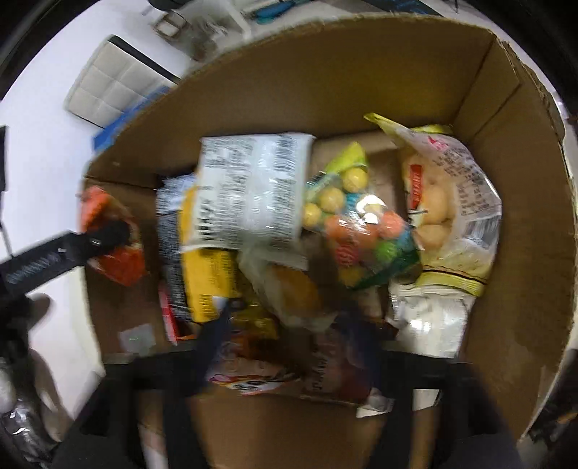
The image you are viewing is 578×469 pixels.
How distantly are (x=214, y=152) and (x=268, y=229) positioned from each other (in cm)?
6.2

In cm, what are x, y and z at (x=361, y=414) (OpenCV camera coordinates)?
(6.2, 14.3, 13.9)

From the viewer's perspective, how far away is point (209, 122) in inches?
4.48

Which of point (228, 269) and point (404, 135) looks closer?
point (404, 135)

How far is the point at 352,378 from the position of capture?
14.2 cm

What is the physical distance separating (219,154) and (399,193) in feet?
0.40

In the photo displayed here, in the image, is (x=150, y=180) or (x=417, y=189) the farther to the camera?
(x=150, y=180)

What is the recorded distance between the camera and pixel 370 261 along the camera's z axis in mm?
127

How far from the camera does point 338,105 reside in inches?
4.19

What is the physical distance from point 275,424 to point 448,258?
185 millimetres

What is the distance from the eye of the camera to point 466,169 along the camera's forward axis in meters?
0.08

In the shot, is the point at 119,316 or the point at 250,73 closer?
the point at 250,73

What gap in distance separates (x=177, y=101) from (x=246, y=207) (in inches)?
2.88

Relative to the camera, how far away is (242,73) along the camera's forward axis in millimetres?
78

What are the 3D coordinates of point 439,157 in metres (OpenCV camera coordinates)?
(0.073, -0.042, 0.084)

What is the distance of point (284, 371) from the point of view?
16.3 cm

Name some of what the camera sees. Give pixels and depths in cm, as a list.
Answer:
- pale bread-like packet [285,288]: 13.3 cm
- box [324,90]: 9.3 cm

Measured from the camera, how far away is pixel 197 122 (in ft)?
0.36
